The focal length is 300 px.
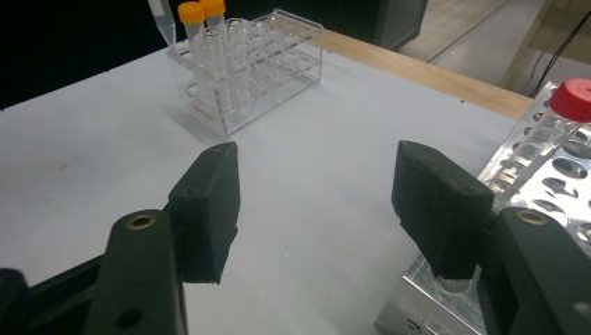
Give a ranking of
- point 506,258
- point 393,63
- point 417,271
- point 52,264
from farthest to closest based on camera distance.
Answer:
point 393,63 → point 52,264 → point 417,271 → point 506,258

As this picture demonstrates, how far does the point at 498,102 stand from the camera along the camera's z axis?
0.397 metres

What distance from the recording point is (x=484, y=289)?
0.071 m

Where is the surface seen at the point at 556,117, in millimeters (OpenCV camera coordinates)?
(130, -24, 149)

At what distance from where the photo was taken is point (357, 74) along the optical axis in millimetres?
409

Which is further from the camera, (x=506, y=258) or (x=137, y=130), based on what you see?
(x=137, y=130)

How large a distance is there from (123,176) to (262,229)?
0.149 metres

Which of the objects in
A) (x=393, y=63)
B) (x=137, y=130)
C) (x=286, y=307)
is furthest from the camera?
(x=393, y=63)

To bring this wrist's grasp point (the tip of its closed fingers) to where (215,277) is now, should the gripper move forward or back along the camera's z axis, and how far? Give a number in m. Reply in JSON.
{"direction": "back", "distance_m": 0.035}

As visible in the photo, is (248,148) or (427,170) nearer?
(427,170)

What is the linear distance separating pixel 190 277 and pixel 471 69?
2.109 meters

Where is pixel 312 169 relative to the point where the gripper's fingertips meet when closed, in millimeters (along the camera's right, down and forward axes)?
(8, -4, 178)

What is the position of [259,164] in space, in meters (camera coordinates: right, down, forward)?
(-0.034, -0.003, 0.296)

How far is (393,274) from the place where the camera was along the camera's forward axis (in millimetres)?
219

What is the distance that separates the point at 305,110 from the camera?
0.353 metres

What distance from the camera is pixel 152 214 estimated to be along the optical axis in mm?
71

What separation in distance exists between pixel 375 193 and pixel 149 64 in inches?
14.39

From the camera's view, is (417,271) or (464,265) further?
(417,271)

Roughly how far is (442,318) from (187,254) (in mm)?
125

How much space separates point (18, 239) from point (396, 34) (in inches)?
70.62

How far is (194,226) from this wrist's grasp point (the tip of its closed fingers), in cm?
5.2

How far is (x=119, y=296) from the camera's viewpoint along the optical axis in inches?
1.97

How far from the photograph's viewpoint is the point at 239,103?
31.6 centimetres

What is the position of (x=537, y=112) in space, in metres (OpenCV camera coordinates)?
(0.186, -0.042, 0.231)

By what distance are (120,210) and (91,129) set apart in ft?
0.437

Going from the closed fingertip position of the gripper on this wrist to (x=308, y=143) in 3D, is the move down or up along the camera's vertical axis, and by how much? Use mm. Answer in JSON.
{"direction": "up", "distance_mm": 32}

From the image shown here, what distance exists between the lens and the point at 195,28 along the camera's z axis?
262 millimetres
